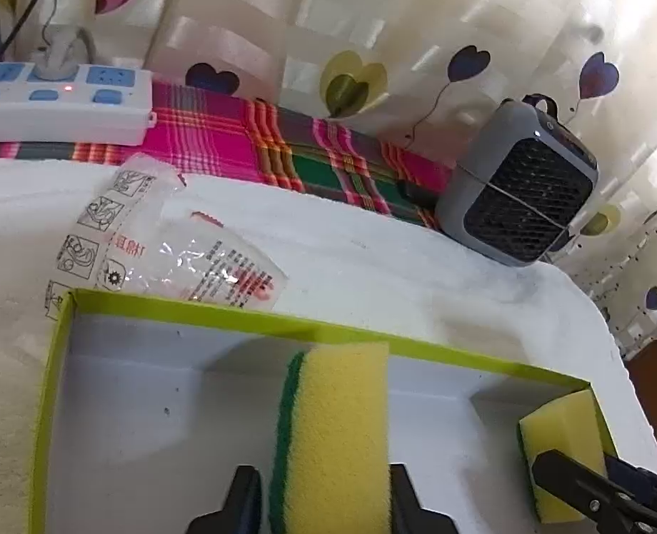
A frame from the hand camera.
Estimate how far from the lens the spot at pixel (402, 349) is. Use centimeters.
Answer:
17.1 cm
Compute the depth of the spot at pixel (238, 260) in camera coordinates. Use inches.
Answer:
7.0 in
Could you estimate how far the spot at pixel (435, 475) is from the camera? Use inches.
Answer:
6.6 in
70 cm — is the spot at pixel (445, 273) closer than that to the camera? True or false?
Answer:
true
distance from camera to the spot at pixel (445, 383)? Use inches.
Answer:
7.6 in
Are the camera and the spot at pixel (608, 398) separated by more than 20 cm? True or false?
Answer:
true
